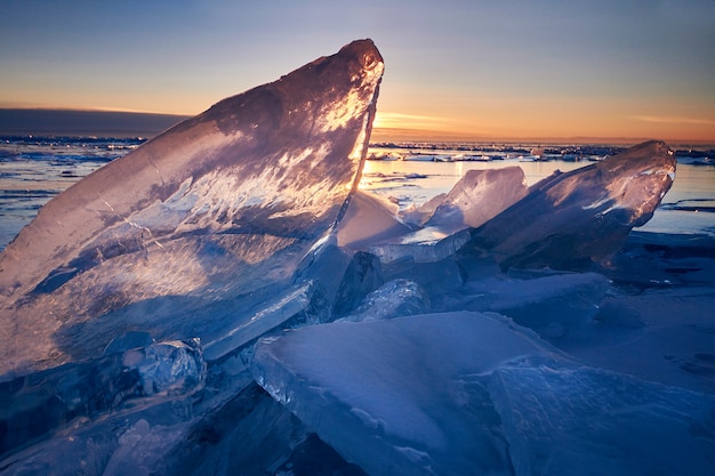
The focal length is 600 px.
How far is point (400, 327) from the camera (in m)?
1.581
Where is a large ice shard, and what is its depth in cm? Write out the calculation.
Pixel: (580, 211)
Endpoints: (468, 248), (674, 166)
Size in pixels = √((674 - 468)² + (248 - 166)²) = 222 px
Real size ≈ 90.0 cm
Distance from the camera = focal length · real size / size in pixels = 600 · 90.0 / 222 = 243.2 cm
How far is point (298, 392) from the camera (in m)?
1.345
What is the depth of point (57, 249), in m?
1.561
